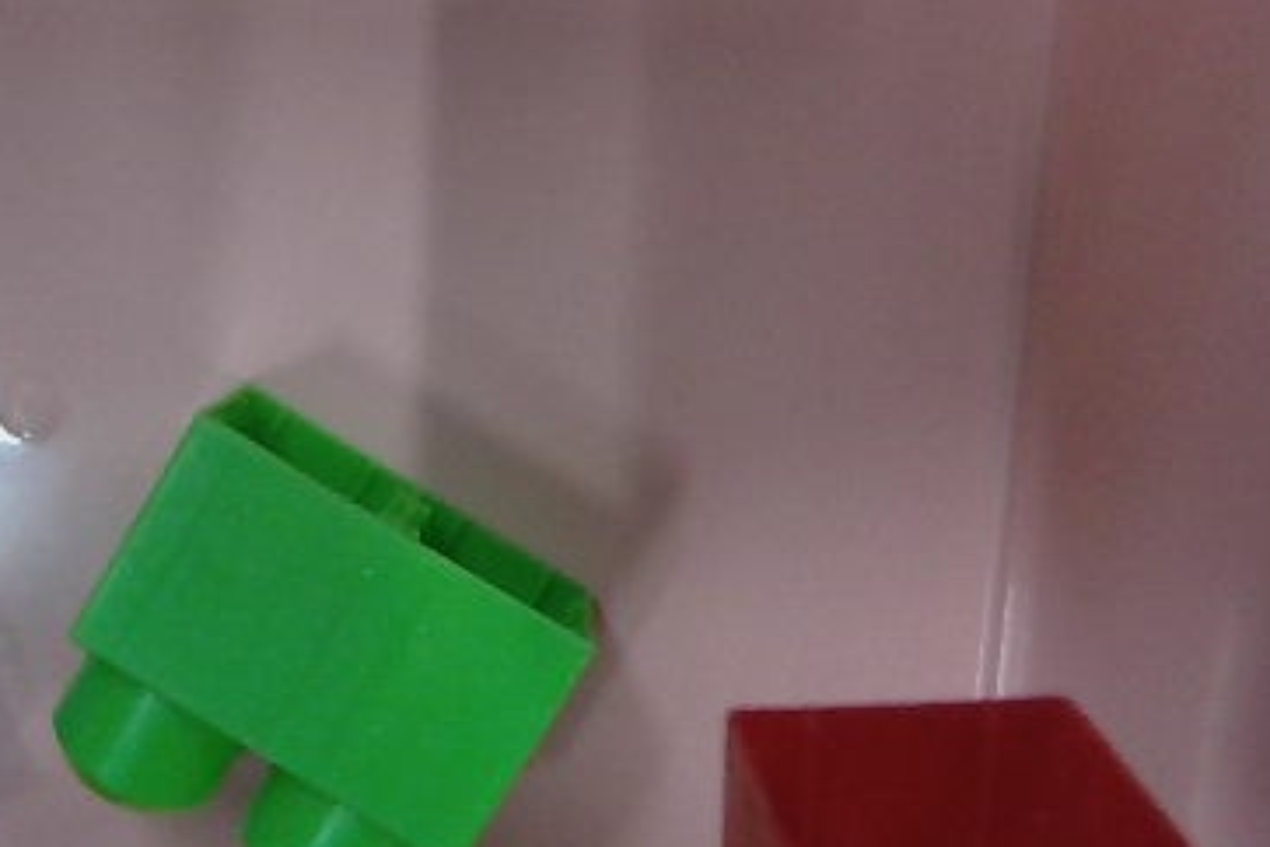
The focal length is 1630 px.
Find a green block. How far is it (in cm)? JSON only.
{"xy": [299, 610], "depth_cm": 22.4}
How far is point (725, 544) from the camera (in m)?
0.254
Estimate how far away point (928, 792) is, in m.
0.138
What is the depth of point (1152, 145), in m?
0.212
